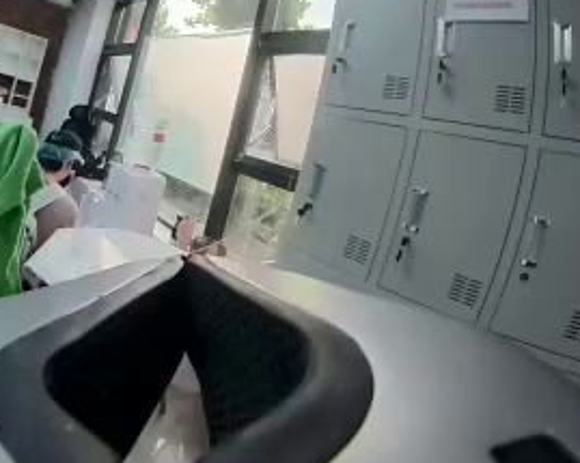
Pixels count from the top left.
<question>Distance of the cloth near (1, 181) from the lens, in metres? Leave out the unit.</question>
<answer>0.17</answer>
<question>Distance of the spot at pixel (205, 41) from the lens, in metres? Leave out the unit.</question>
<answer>2.29</answer>
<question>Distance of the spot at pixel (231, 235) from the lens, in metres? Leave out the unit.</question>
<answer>2.29</answer>
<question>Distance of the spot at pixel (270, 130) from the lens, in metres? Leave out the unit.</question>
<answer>2.11</answer>
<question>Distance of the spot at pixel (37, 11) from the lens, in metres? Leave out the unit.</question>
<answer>2.74</answer>
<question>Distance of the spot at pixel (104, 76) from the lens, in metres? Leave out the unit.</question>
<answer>3.19</answer>
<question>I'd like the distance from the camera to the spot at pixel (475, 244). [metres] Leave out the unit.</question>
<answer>0.83</answer>
